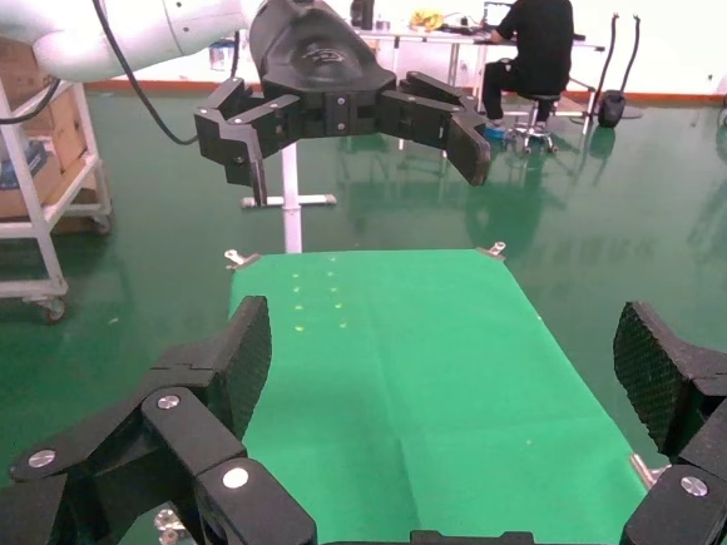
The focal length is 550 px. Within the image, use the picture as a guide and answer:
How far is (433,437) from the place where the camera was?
0.809m

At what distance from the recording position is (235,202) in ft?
9.860

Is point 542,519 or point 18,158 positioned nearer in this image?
point 542,519

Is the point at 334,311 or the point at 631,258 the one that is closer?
the point at 334,311

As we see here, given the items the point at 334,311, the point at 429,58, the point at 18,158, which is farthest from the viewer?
the point at 429,58

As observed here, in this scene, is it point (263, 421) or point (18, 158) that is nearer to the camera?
point (263, 421)

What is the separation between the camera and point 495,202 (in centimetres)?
338.5

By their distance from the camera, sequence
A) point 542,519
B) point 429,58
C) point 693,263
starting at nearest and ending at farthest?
1. point 542,519
2. point 693,263
3. point 429,58

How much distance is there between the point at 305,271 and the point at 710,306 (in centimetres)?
209.1

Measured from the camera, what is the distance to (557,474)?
0.735 metres

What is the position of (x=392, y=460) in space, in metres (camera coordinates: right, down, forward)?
(0.043, 0.270, 0.778)

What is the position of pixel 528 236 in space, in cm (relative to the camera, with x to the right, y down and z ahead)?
(92.5, -20.3, 300.0)

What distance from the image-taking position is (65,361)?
1960 mm

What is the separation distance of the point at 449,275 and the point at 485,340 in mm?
229

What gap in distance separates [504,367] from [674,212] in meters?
2.834

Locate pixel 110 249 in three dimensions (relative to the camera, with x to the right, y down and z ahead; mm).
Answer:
(-1150, -102, 2611)

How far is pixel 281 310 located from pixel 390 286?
9.10 inches

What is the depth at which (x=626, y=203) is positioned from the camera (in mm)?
3305

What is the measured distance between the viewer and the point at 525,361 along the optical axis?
0.939m

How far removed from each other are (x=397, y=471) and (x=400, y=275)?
1.700 feet

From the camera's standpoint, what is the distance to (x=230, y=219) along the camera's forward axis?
2836mm

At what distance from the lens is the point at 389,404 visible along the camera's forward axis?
872 millimetres

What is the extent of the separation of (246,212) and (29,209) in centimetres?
112.5
